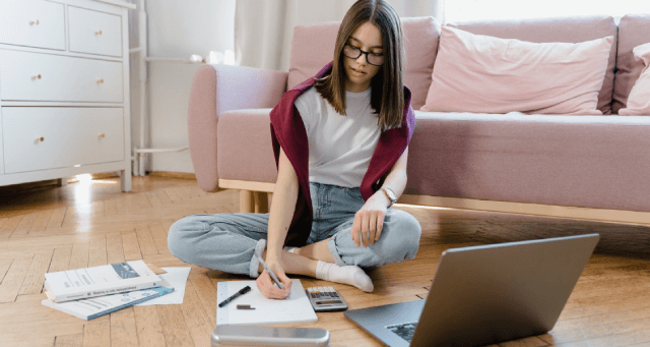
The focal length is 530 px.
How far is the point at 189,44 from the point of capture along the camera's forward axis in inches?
118

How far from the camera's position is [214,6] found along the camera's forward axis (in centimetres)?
295

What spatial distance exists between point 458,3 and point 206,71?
132cm

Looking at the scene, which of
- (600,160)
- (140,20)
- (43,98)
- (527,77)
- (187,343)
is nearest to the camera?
(187,343)

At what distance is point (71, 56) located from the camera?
2262 millimetres

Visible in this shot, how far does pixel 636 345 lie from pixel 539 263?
296 millimetres

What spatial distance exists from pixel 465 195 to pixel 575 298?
1.41 feet

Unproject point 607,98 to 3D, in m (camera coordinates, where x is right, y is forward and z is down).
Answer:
(0.99, 1.85, -0.26)

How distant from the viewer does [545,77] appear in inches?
70.7

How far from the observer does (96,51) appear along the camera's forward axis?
93.7 inches

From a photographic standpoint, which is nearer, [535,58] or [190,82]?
[535,58]

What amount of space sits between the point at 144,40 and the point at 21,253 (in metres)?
1.90

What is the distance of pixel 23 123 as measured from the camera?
2.08 metres

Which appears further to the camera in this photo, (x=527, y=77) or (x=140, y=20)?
(x=140, y=20)

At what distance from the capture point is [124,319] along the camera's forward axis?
1.00 m

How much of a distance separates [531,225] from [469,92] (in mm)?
556

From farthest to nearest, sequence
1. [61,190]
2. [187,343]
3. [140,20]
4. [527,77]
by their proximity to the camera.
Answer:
1. [140,20]
2. [61,190]
3. [527,77]
4. [187,343]

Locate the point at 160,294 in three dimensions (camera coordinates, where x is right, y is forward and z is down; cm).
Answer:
(-35, 112, 26)

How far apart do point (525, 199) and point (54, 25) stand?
1.93 m

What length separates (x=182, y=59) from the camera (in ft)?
9.30

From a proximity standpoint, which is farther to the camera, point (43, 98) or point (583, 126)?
point (43, 98)

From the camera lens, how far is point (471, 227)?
1.92m

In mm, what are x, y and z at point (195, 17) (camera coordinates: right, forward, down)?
(-727, 2971, -872)
